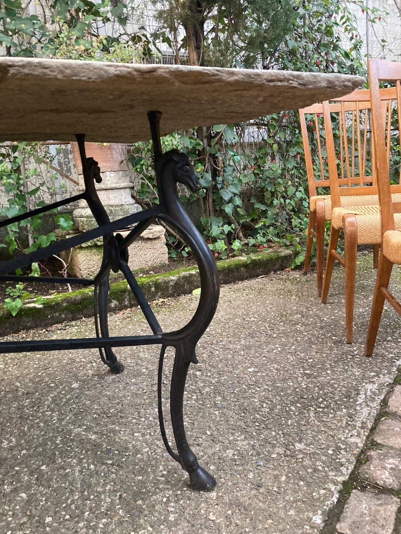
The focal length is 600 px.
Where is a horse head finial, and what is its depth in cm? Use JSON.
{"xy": [183, 170], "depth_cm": 120.2}
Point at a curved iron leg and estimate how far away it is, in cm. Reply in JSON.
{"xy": [178, 422], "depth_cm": 125.4}
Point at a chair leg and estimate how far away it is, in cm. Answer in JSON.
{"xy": [349, 271], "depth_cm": 183.7}
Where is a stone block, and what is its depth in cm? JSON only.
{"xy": [137, 253], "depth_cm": 256.3}
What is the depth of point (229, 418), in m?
1.471
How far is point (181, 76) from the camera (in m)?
1.012
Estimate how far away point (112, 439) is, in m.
1.413
